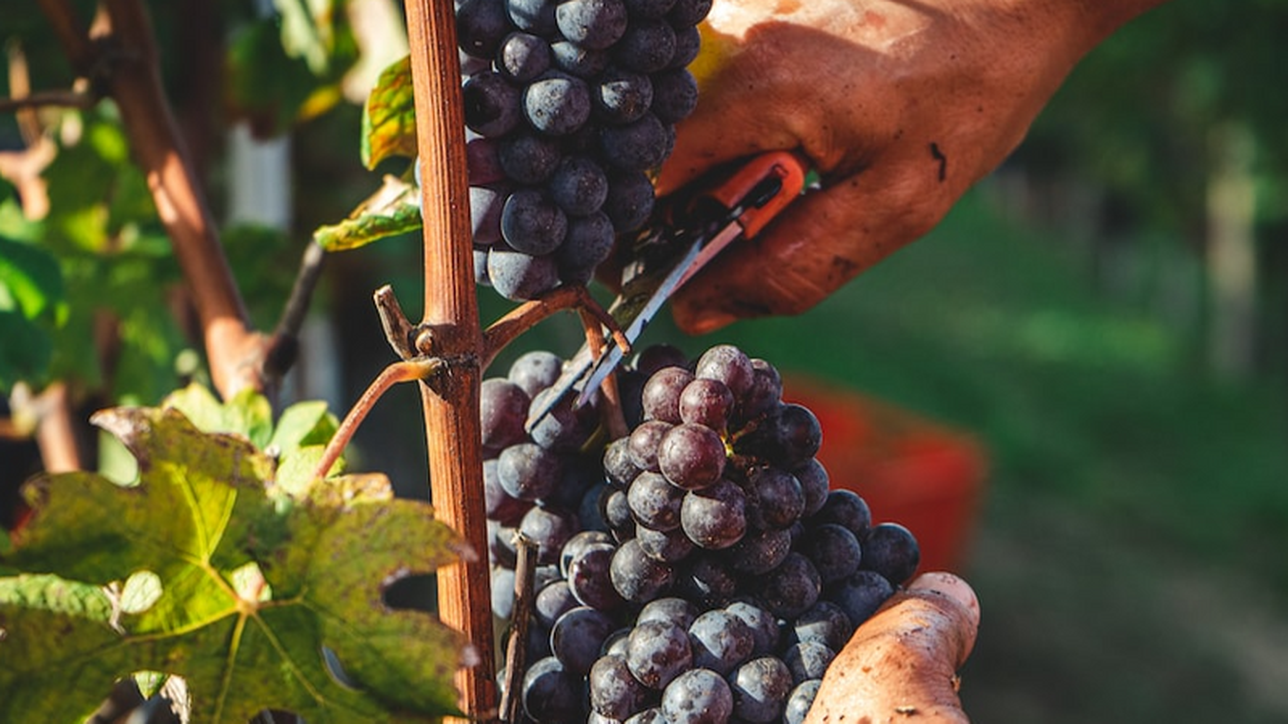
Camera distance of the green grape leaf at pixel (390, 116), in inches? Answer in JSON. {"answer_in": 22.9}
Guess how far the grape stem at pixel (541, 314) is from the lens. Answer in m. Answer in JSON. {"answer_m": 0.530}
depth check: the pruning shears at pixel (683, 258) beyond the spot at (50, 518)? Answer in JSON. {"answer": true}
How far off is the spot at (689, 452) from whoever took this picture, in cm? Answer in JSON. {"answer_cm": 51.0}
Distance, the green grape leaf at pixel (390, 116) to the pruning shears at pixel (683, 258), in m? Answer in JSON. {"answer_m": 0.107}
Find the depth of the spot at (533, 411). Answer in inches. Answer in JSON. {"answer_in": 22.4}
